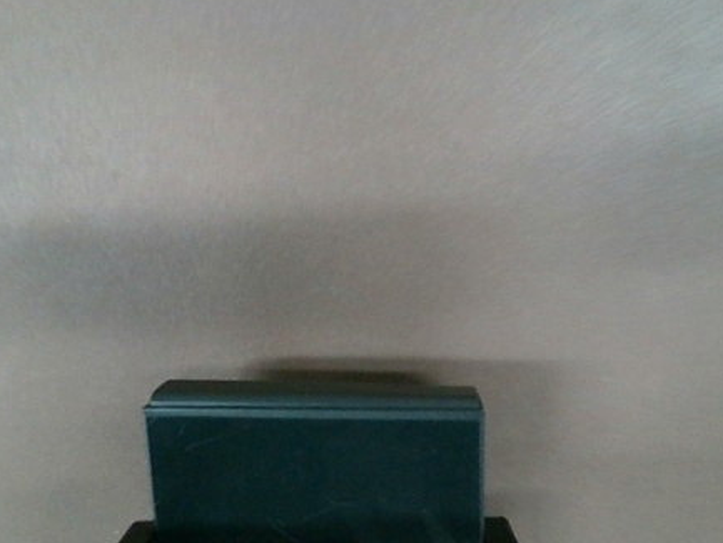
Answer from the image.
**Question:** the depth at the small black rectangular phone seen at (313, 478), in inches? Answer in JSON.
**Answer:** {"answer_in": 5.3}

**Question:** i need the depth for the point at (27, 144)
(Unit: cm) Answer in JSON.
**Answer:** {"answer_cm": 16.2}

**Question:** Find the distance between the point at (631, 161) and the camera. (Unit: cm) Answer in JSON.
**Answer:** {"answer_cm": 14.7}

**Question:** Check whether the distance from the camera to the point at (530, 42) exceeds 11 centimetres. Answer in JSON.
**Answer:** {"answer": true}

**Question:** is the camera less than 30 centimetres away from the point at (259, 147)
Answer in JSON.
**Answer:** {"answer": true}

